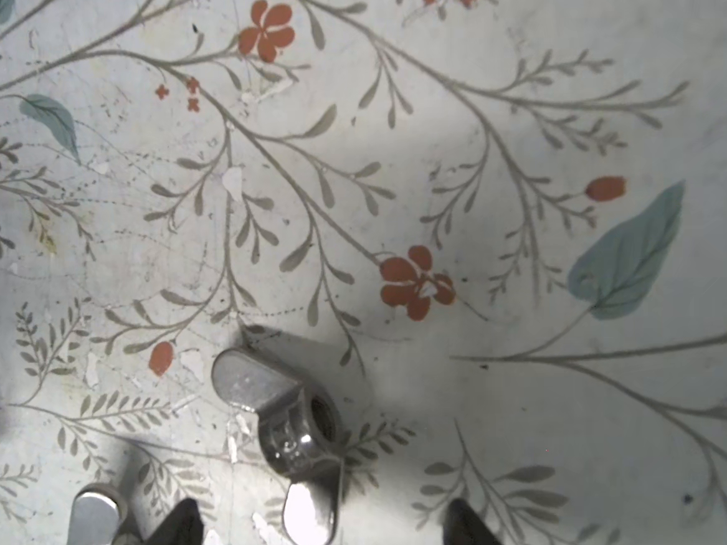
What is the distance between the camera and the spot at [561, 450]?
Answer: About 112mm.
So is the spot at [28, 185] further from the camera than 51mm, would you say? Yes or no?
Answer: Yes.
the depth at the spot at [419, 65]?
Answer: About 110mm.
How far back from the lens is the spot at [575, 478]?
Answer: About 112mm.
